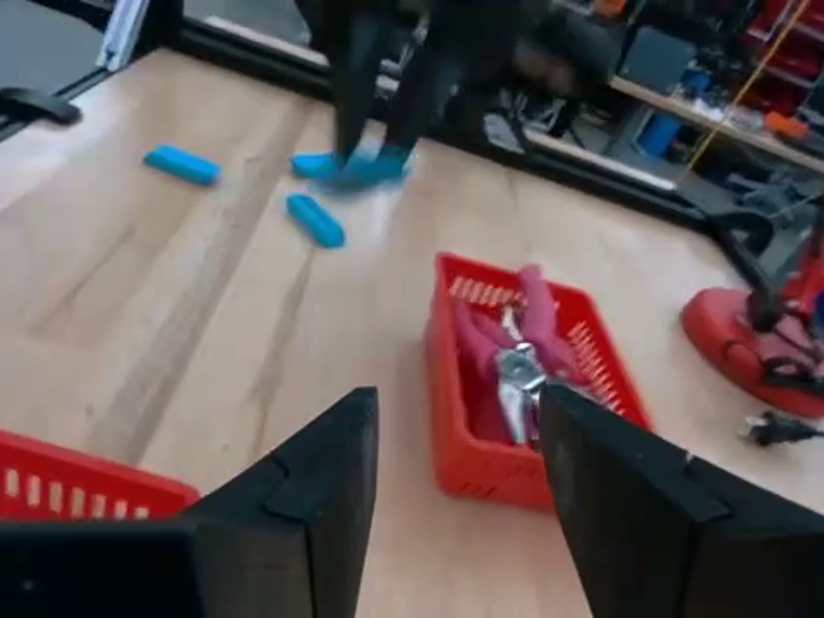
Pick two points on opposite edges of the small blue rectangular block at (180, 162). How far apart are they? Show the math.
True span ≈ 5.2 cm
Opposite edges: (151, 151), (216, 177)
Span in the image = √((216 - 151)² + (177 - 151)²) = 70 px
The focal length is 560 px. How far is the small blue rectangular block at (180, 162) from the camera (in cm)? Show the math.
Distance = focal length · true span / span in the image = 560 · 5.2 / 70 = 41.6 cm
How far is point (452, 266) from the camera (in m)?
0.349
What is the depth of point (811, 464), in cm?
41.0
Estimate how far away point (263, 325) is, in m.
0.331
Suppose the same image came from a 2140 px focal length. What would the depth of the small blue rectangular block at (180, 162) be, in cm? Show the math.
Distance = focal length · true span / span in the image = 2140 · 5.2 / 70 = 159.0 cm
